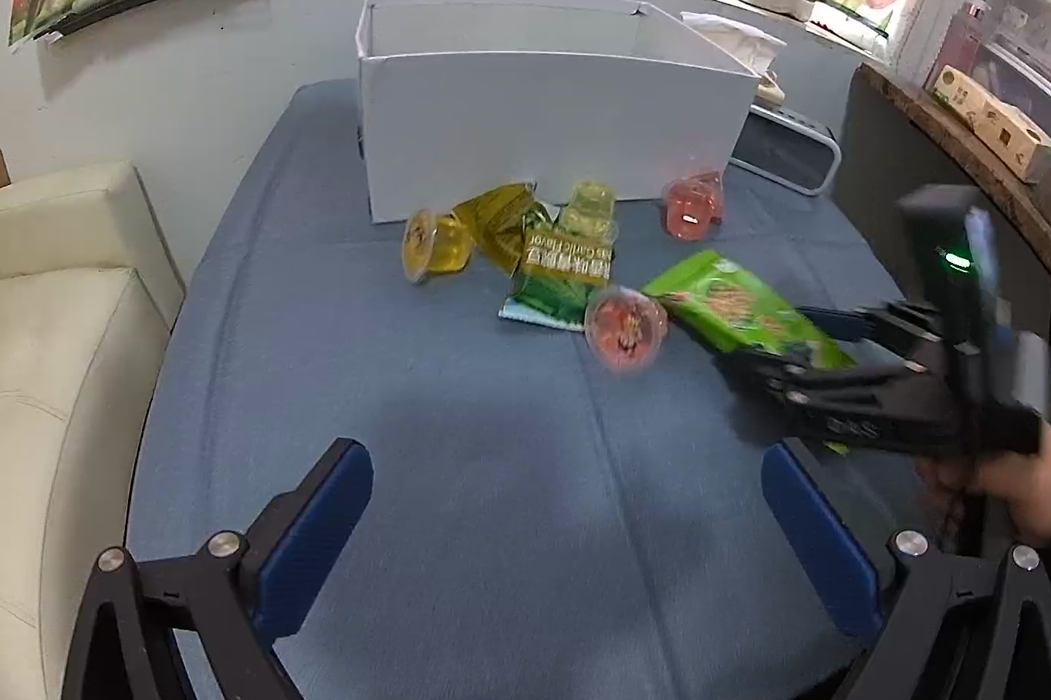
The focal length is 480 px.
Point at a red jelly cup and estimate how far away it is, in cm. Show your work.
Location: (624, 327)
Edges: (586, 308), (659, 350)
Apparent span = √((659 − 586)² + (350 − 308)²) = 84 px
Actual span ≈ 4.7 cm
Distance = focal length × actual span ÷ apparent span = 480 × 4.7 ÷ 84 = 26.9 cm
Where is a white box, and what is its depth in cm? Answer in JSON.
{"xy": [547, 132], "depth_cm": 30.0}
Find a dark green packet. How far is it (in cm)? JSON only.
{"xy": [564, 273], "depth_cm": 27.2}
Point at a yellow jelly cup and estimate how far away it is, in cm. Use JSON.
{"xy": [424, 246], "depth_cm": 26.2}
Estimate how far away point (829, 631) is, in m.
0.170
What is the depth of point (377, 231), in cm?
29.8
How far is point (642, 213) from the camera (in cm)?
36.5
